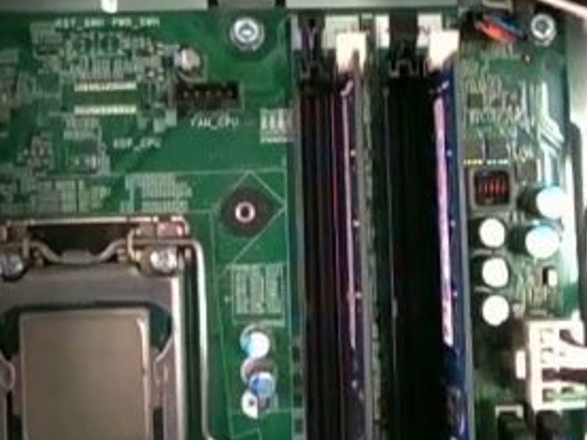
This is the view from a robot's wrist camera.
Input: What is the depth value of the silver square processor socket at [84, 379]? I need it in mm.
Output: About 197mm from the camera.
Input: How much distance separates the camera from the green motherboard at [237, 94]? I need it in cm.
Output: Approximately 20.0cm.
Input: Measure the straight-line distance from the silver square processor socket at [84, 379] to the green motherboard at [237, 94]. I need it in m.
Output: About 0.075m.
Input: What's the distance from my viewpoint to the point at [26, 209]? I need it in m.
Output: It's roughly 0.203m from the lens.
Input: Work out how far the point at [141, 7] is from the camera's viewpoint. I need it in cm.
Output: Its depth is about 21.0cm.
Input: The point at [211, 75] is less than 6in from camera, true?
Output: No.
